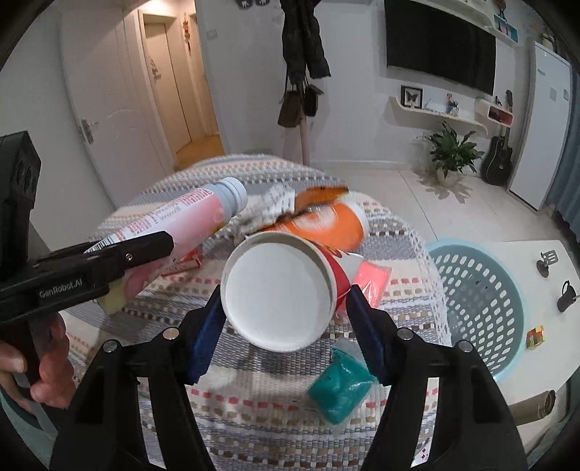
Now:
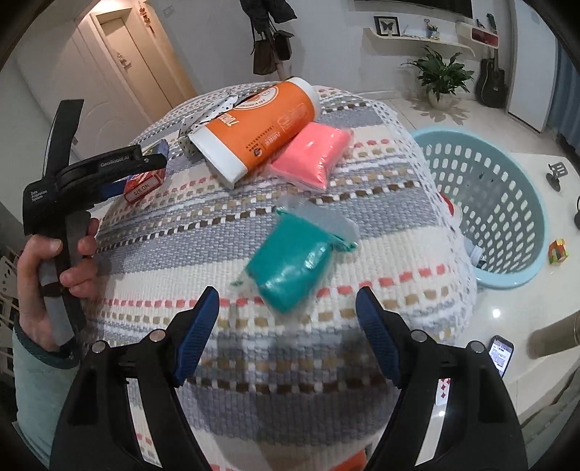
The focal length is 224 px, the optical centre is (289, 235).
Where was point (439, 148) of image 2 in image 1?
[447, 258]
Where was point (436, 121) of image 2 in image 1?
[440, 198]
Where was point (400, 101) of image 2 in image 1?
[409, 173]
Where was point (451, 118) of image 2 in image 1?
[454, 195]
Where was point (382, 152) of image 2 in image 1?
[412, 293]
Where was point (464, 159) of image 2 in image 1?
[466, 267]
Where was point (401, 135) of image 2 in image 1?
[428, 274]
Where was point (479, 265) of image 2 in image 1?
hidden
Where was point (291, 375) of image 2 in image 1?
[327, 456]
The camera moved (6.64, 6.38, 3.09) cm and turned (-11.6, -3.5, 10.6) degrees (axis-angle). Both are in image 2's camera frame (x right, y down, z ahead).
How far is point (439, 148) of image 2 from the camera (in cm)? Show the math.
In image 1: (447, 258)
Lens distortion: too large to triangulate
Depth: about 29.3 cm
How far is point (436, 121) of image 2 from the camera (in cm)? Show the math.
In image 1: (440, 198)
Lens distortion: too large to triangulate
Depth: about 121.6 cm
